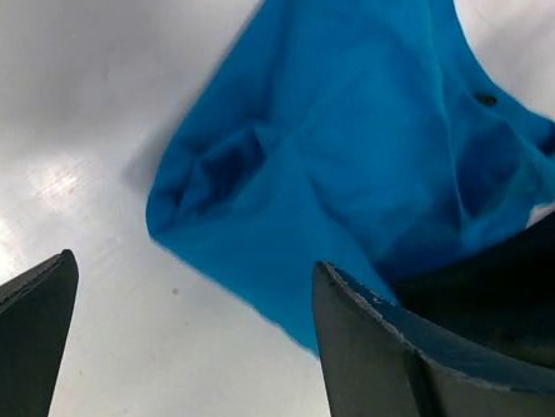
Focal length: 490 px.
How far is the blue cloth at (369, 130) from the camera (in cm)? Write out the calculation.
True size: about 17.9 cm
Edge pixels: (202, 271), (469, 47)
Apparent size = sqrt((469 - 202)^2 + (271 - 47)^2) = 349 px
Distance = focal length * true size / apparent size = 490 * 17.9 / 349 = 25.1 cm
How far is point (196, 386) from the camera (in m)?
0.278
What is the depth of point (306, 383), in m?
0.318
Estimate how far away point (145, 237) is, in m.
0.224
